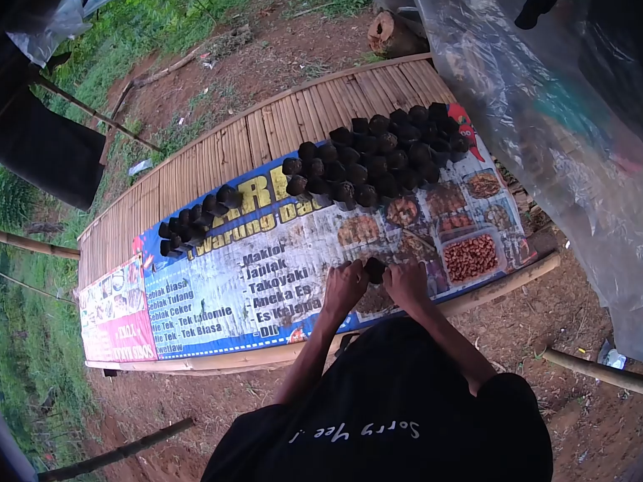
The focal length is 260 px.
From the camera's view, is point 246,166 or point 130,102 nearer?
point 246,166

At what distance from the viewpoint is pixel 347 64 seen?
1928 millimetres

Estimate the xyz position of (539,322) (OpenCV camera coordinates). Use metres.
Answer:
(1.326, 0.509, 1.092)

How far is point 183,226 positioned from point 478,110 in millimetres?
1170

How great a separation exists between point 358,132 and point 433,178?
24.4cm

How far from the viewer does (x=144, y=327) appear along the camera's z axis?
0.881 m

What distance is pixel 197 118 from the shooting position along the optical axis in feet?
8.065

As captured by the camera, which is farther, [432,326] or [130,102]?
[130,102]

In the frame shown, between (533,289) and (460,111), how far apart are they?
1.204m

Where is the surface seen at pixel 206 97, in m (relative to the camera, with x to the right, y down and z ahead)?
(-1.430, -1.740, 2.550)

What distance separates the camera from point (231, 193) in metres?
0.785

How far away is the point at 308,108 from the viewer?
32.39 inches

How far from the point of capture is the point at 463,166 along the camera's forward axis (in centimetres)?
64.8

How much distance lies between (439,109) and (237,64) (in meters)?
3.074

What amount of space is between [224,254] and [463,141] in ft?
2.661

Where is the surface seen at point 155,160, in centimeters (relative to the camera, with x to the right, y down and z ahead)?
(-197.0, -93.8, 245.8)

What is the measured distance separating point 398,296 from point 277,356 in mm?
424

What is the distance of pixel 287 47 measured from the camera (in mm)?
2389

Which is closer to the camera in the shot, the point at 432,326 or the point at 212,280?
the point at 432,326

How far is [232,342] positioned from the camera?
29.39 inches

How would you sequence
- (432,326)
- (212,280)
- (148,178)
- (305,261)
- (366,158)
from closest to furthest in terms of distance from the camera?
(432,326) → (366,158) → (305,261) → (212,280) → (148,178)

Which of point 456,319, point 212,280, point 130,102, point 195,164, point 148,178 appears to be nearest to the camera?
point 212,280

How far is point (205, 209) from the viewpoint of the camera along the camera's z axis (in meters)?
0.781
